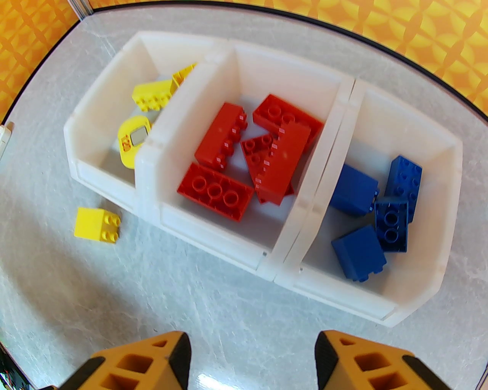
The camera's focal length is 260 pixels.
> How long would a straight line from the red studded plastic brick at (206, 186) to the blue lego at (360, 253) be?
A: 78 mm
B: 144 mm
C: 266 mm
B
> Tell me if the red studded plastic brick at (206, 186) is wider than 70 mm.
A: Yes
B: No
B
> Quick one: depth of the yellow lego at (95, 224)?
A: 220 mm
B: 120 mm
A
